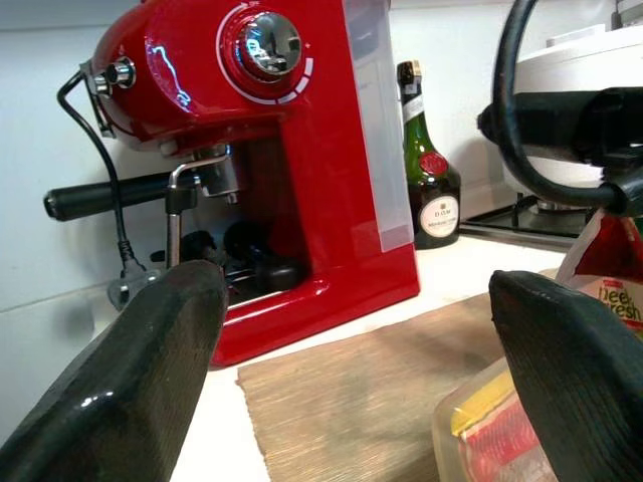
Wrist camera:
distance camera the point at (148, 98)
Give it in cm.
28.8 cm
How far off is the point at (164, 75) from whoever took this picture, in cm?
27.8 cm
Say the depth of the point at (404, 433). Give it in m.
0.209 m
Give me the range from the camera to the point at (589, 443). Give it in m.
0.064 m
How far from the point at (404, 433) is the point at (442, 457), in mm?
69 mm
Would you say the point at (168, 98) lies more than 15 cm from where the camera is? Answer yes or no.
Yes
